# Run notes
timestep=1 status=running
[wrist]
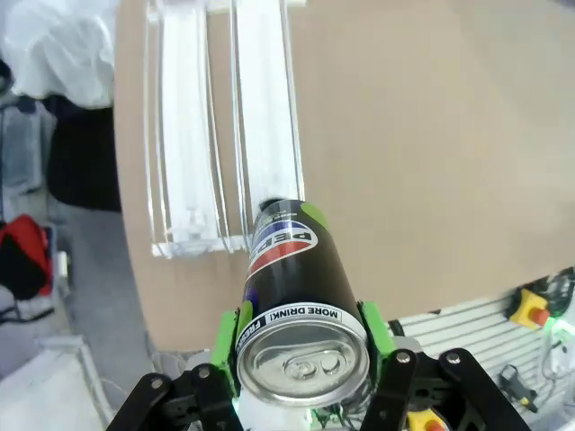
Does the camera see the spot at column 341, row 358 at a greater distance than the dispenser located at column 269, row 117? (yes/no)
No
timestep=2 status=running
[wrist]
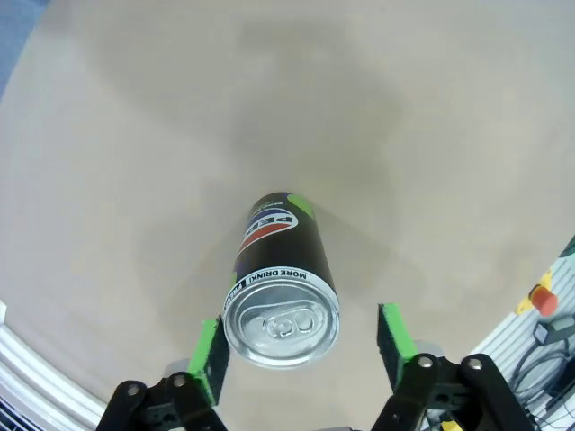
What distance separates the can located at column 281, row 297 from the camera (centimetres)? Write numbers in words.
Twelve centimetres
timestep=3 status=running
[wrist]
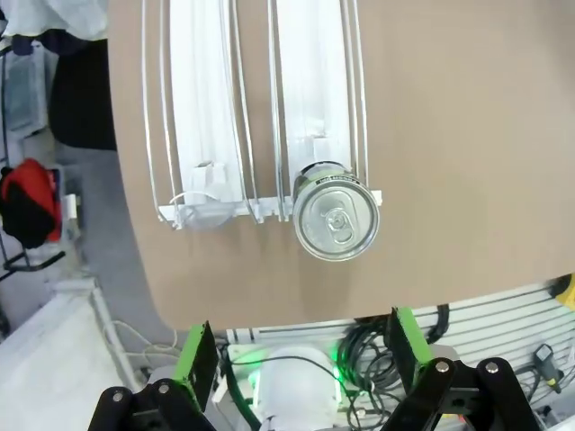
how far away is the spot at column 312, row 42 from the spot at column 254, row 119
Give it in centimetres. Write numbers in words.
Ten centimetres
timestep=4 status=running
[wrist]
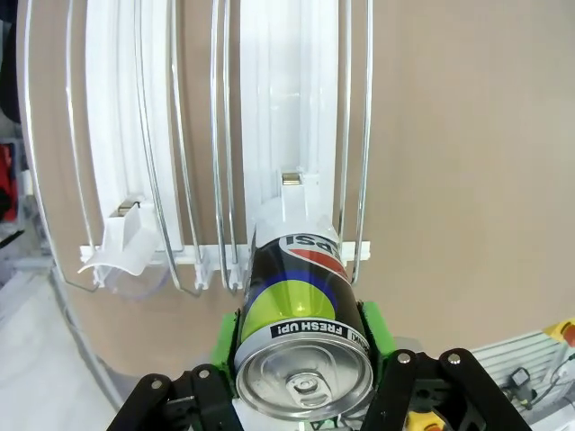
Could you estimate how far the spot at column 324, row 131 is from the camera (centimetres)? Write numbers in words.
Twenty-two centimetres
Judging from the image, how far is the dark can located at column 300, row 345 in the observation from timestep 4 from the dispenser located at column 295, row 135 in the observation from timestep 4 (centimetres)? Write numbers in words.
Fifteen centimetres
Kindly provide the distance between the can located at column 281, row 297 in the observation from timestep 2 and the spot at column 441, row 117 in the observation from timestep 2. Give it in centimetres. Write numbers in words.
Twenty-one centimetres
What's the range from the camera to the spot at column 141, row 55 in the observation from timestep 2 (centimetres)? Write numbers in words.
Twenty-two centimetres
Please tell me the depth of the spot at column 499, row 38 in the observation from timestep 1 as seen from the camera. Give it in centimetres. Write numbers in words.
Forty-five centimetres
